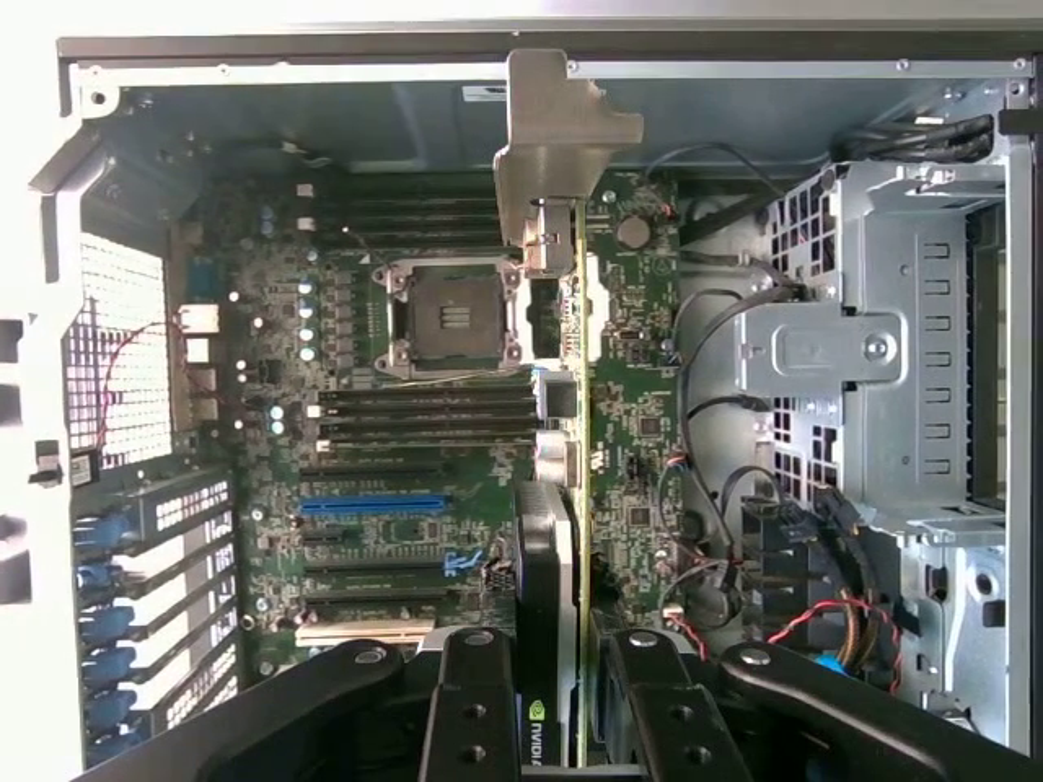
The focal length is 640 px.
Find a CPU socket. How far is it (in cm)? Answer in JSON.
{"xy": [450, 305], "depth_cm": 40.4}
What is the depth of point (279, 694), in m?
0.087
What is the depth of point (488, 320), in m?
0.404
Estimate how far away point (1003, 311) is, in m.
0.326
